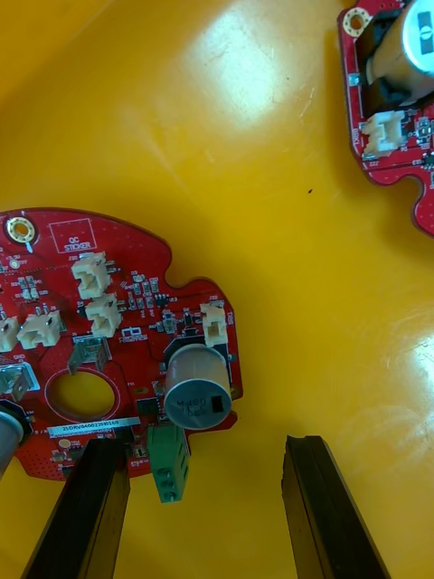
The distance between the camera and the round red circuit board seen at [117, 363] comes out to 9.7 cm.
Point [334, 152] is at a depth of 9.3 cm.
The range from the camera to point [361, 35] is 7.7 cm.
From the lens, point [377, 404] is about 11.4 cm away.
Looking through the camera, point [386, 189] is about 9.5 cm away.
